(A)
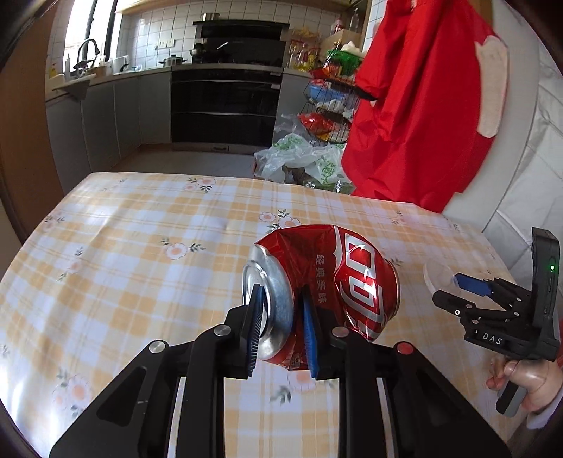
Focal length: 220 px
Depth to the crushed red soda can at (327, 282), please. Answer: Approximately 128 mm.
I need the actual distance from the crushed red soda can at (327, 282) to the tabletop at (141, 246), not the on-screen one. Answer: Approximately 261 mm.
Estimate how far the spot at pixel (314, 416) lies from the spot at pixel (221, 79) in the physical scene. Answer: Approximately 1876 mm.
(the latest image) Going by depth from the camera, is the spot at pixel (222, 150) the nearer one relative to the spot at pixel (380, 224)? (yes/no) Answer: No.
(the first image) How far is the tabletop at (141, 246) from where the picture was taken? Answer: Approximately 261 mm.
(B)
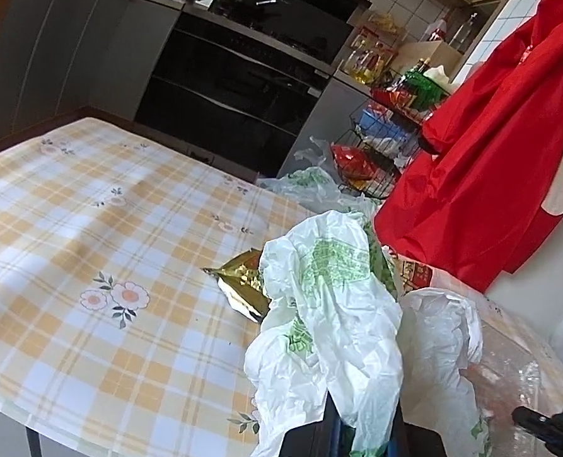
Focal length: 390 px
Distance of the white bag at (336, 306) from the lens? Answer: Approximately 113 mm.
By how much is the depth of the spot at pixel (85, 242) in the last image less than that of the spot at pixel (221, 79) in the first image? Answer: 939 mm.
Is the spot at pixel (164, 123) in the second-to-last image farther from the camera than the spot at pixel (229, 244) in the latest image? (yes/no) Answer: Yes.
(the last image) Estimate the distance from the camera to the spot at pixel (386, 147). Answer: Approximately 1503 mm.
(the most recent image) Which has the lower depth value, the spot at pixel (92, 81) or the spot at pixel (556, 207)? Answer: The spot at pixel (556, 207).
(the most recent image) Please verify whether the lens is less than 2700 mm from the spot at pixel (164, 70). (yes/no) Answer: Yes.
